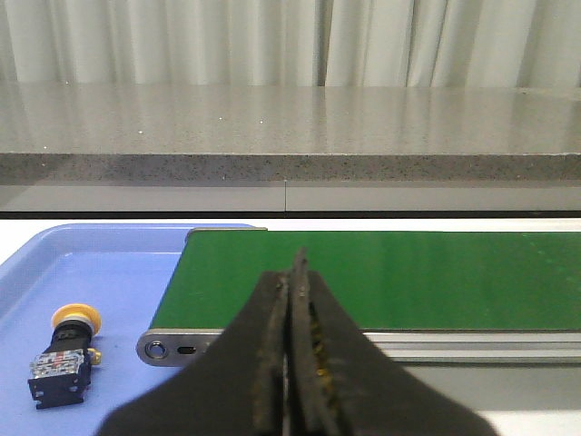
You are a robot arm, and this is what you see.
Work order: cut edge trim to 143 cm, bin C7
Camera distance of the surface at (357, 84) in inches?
46.5
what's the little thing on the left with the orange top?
It's a small object with a rounded orange top and a black lower part, but I can't tell exactly what it is.
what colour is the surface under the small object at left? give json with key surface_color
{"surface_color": "blue"}
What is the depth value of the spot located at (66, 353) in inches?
13.3
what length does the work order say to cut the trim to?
143 cm
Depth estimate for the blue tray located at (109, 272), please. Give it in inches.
19.4
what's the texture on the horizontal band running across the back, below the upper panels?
It has a fine, speckled, stone-like texture.
